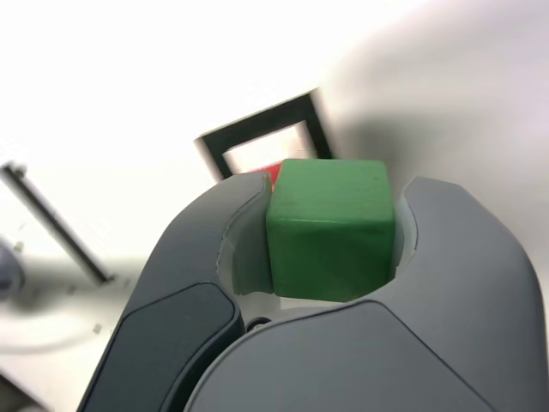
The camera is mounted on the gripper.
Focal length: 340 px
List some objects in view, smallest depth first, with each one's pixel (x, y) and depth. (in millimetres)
- black square frame: [218, 142], 259 mm
- black metal bar: [15, 179], 303 mm

